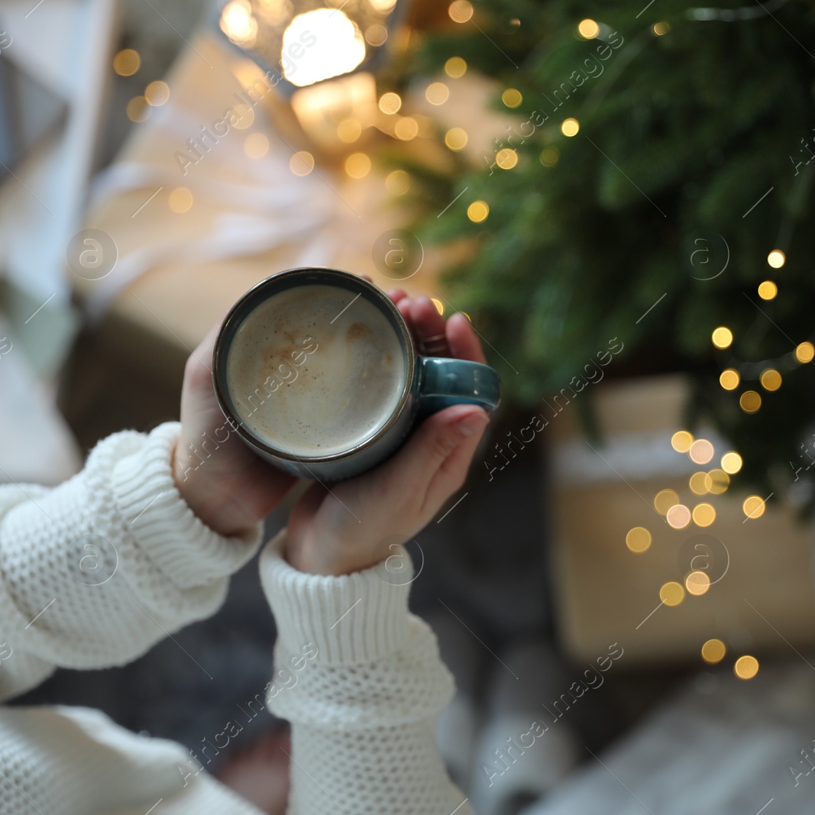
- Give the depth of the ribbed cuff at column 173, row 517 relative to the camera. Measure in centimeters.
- Approximately 45.4 centimeters.
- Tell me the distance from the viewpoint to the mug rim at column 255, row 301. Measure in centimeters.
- About 40.9 centimeters from the camera.
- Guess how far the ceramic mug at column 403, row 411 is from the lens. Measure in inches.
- 16.2 inches, roughly.
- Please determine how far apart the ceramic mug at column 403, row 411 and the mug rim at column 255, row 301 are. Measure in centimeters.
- 7.9 centimeters or so.
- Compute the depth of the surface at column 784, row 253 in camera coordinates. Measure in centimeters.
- Around 64.6 centimeters.
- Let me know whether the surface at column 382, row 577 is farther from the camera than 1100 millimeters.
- No.
